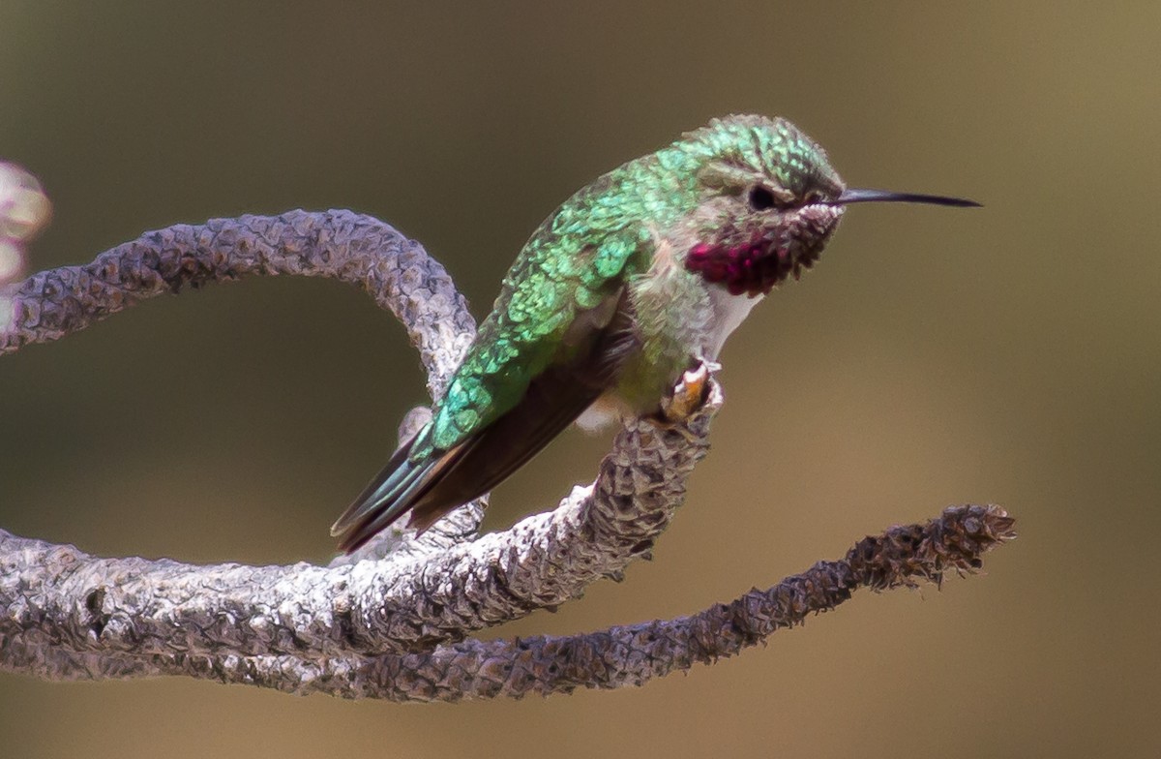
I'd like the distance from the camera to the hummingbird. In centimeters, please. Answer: 19.4
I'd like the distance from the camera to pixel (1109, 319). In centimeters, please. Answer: 26.4
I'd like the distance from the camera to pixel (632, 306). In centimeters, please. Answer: 19.4
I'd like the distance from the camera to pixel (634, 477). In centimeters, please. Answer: 17.8
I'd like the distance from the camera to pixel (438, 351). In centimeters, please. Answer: 24.7
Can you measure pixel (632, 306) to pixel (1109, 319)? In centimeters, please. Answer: 10.4
